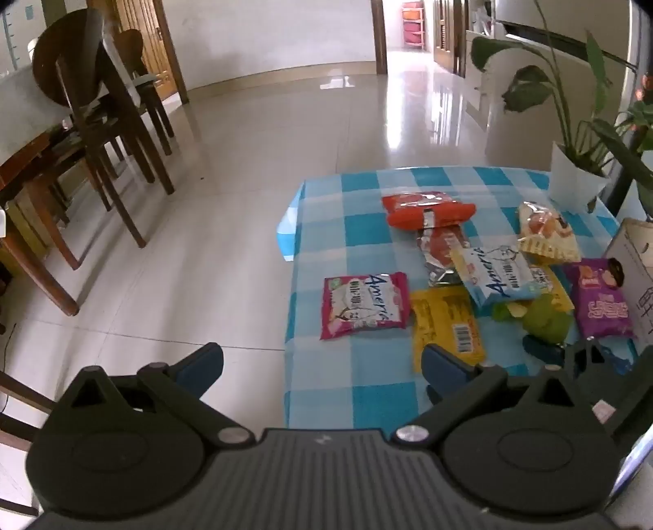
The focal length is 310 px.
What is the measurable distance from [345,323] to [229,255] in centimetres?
60.5

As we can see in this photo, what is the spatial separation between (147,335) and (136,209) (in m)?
0.681

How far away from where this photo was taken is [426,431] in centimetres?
6.0

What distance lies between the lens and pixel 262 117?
1.551 m

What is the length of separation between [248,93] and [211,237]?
173.1cm

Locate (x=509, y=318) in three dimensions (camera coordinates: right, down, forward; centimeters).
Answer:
(18.6, 4.4, 26.1)

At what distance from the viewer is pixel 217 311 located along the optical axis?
0.684 meters

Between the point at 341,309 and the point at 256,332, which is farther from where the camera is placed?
the point at 256,332

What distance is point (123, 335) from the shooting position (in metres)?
0.662

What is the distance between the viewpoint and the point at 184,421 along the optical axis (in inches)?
2.51

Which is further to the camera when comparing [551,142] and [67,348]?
[67,348]

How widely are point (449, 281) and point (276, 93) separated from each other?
210.4 centimetres

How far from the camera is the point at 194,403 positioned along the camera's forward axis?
0.232 feet

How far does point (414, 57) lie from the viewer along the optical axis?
2.649m

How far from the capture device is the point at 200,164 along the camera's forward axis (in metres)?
1.234

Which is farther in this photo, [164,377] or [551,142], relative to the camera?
[551,142]

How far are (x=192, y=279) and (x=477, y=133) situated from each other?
136.2 cm

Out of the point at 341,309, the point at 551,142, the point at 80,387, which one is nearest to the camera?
the point at 80,387

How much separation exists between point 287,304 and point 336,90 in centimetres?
169.9

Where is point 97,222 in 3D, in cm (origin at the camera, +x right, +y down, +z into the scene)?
(-100.5, -23.1, 106.8)

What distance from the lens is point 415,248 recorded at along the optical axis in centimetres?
33.9

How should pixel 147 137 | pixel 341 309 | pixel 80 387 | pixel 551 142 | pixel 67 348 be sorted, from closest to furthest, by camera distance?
pixel 80 387 → pixel 341 309 → pixel 551 142 → pixel 67 348 → pixel 147 137

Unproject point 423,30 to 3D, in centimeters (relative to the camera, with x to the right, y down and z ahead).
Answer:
(135.6, -329.0, 295.2)
